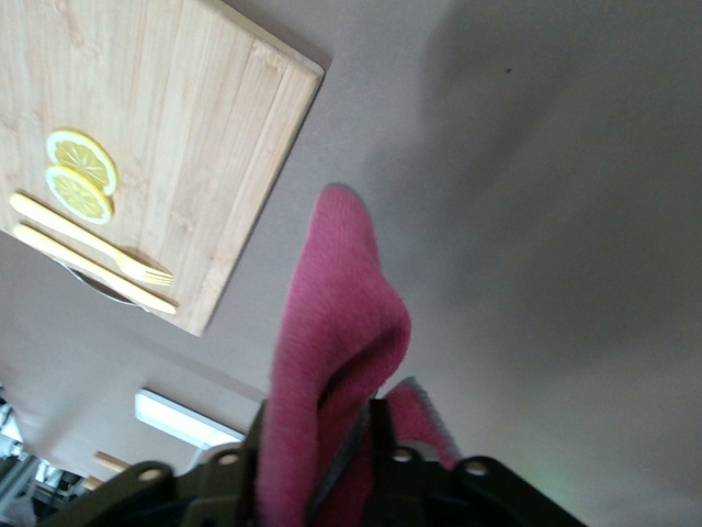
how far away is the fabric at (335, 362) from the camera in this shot That's 13.1 cm.
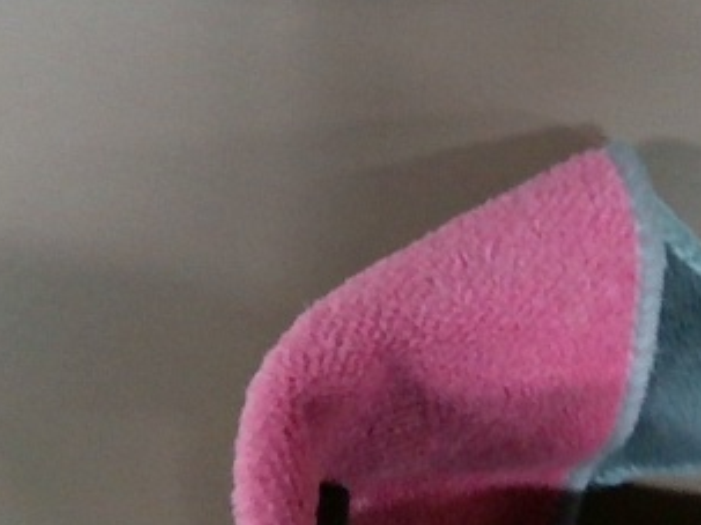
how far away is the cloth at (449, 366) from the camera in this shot That's 14.7 cm.
